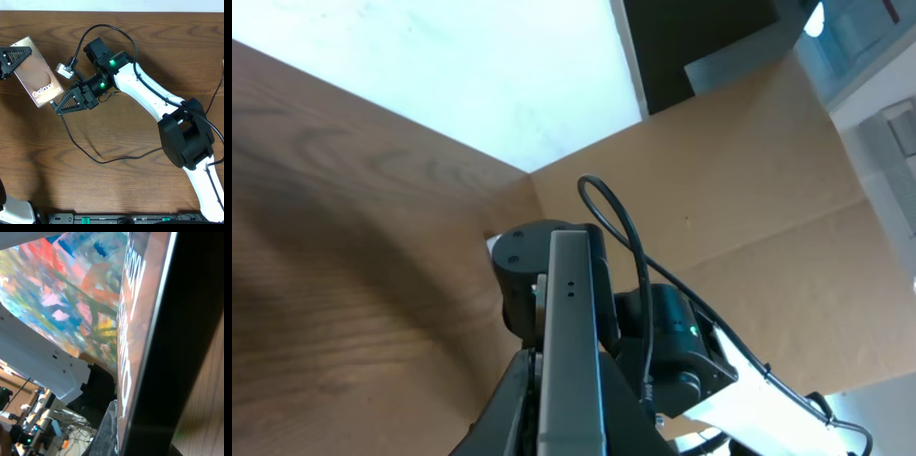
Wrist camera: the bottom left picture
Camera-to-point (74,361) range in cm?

34.1

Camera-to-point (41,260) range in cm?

102.4

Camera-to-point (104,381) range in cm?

36.1

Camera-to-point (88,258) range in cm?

89.6

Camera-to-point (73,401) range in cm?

33.1

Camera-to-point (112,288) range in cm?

99.1

